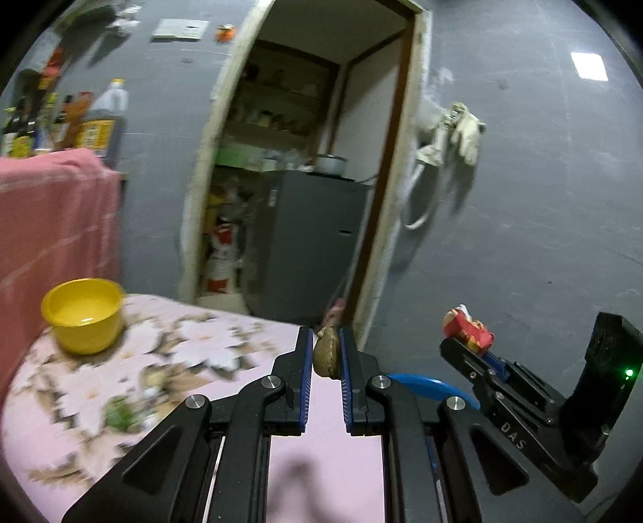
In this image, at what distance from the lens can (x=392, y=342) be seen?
40.71 inches

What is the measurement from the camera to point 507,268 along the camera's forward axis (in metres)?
0.599

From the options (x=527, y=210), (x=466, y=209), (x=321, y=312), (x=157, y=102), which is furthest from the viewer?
(x=321, y=312)

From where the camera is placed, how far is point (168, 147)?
53.1 cm

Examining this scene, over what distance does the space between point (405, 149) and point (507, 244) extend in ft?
1.748

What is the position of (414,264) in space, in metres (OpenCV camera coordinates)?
(0.374, -0.026, 0.964)

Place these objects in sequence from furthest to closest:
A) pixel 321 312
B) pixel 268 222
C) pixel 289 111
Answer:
pixel 289 111
pixel 321 312
pixel 268 222

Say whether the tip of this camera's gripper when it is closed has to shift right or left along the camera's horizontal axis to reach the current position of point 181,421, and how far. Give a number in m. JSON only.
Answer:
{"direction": "left", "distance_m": 0.043}

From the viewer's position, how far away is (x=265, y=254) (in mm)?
1197

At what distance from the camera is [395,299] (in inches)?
41.22

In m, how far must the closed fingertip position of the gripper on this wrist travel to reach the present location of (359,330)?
0.981

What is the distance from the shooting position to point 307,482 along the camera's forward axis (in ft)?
0.530

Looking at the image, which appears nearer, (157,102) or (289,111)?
(157,102)

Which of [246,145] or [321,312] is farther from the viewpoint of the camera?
[246,145]

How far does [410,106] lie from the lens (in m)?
0.811

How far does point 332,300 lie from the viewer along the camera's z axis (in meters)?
1.376

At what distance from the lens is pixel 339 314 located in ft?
4.309

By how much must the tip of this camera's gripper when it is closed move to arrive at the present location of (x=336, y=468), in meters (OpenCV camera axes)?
(0.014, 0.157, 0.053)

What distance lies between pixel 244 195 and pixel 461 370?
1.627 m

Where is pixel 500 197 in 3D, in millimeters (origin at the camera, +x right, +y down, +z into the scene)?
(573, -239, 621)

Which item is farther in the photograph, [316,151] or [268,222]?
[316,151]

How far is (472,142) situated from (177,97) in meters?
0.928

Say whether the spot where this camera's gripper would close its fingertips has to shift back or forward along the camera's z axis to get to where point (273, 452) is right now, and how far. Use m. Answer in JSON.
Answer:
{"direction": "forward", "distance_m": 0.058}

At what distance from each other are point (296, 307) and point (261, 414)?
126.7 centimetres

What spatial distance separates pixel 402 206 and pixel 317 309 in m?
0.775

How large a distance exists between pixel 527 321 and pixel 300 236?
101.3cm

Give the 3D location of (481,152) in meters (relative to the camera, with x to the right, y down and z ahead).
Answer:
(0.562, -0.421, 0.669)
